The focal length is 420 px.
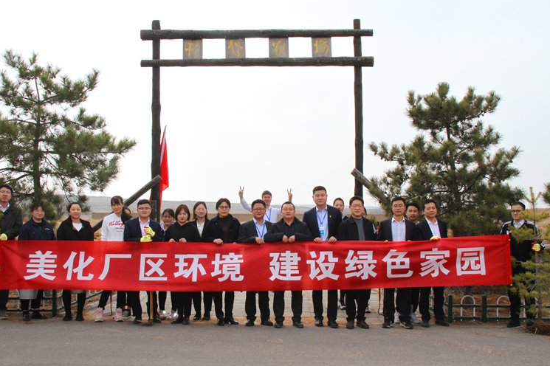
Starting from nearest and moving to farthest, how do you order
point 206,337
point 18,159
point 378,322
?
point 206,337 < point 378,322 < point 18,159

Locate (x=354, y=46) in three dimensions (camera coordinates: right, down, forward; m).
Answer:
(1.51, -2.59, 7.98)

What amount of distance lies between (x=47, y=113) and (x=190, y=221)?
4.09m

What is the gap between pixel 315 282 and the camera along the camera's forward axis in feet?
17.6

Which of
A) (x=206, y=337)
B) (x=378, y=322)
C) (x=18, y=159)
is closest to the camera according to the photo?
(x=206, y=337)

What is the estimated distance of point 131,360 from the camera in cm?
389

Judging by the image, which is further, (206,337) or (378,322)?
(378,322)

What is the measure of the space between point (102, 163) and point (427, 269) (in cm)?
610

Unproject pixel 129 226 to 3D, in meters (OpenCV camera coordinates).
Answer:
(-1.91, 0.57, 5.48)

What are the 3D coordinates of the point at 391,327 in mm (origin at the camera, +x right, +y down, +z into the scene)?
(1445, 1799, 5196)

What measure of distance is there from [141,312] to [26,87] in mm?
5078

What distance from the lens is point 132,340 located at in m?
4.51

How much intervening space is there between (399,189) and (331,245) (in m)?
1.71

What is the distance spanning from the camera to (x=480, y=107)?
22.3 ft

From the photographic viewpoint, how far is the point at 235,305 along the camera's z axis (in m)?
6.66

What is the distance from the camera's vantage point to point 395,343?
4519mm

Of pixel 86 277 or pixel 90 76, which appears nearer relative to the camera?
pixel 86 277

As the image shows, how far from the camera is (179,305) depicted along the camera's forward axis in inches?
209

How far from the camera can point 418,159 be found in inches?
250

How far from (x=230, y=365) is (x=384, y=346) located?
5.49 feet

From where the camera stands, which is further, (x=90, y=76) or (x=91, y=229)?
(x=90, y=76)

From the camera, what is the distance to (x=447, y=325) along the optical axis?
5.30 metres

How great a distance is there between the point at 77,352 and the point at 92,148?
445cm
